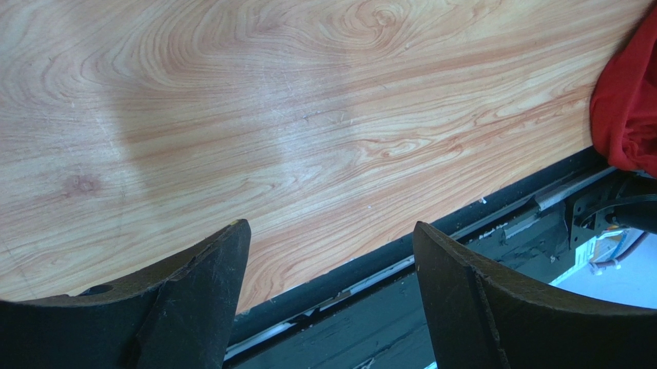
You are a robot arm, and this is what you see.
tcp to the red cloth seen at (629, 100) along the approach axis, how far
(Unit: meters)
About 0.194 m
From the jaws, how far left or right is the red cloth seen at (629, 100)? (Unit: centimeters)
28.9 cm to the right
